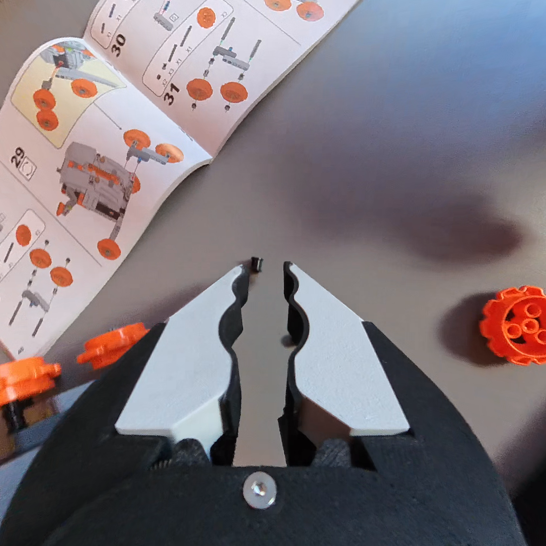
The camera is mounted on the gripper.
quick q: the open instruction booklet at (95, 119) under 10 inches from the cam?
Yes.
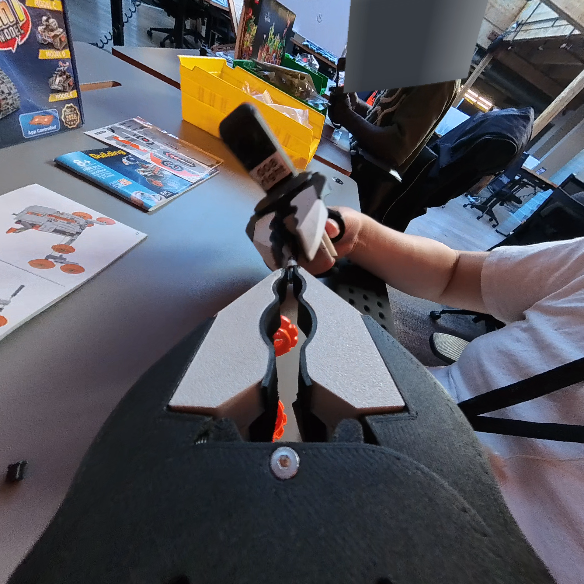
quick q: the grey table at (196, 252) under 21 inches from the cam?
Yes.
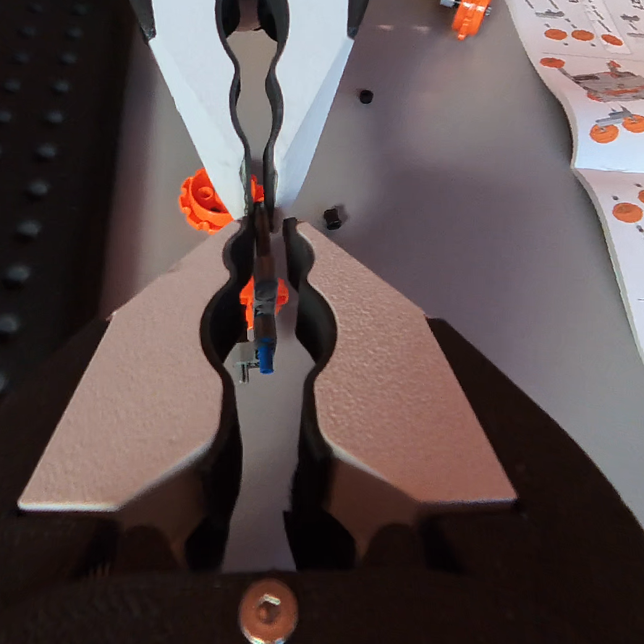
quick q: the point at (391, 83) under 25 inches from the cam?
Yes.
